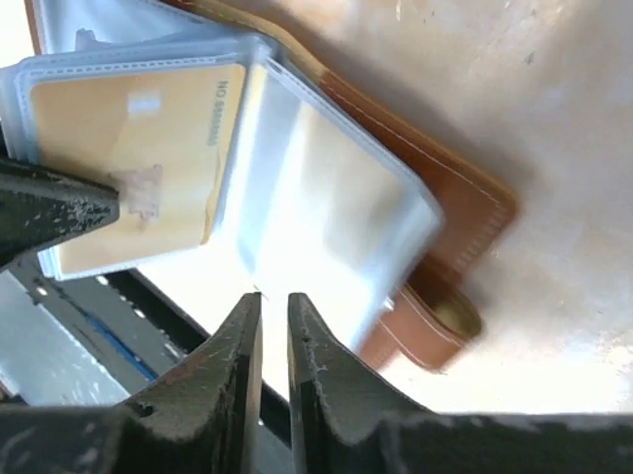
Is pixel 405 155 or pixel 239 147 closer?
pixel 405 155

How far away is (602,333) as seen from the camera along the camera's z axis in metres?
0.14

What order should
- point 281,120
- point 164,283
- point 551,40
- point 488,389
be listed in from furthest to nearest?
1. point 164,283
2. point 488,389
3. point 281,120
4. point 551,40

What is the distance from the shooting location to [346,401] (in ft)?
0.26

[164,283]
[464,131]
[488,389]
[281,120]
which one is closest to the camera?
[464,131]

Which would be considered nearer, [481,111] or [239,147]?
[481,111]

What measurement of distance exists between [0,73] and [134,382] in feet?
0.99

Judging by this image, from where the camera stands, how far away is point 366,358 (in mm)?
183

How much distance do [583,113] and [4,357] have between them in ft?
2.44

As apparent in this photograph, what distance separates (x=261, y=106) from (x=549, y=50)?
3.02 inches

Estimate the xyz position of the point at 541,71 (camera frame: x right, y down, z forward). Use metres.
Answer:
(0.046, -0.034, 0.113)

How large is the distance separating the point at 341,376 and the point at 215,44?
3.65 inches

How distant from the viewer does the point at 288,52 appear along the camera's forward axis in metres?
0.14

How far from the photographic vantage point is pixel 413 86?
0.434 feet

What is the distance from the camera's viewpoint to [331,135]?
0.14 metres

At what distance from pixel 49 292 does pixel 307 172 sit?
1.043 ft

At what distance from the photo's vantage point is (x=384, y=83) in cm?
13.7

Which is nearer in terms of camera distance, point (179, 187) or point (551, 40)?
point (551, 40)

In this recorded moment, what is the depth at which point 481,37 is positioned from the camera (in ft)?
0.38

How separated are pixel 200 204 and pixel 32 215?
0.06m

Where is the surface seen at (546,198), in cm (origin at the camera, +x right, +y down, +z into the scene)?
(5.2, -0.9, 12.7)

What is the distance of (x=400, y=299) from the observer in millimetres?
153

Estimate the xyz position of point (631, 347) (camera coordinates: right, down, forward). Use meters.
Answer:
(0.075, 0.026, 0.133)
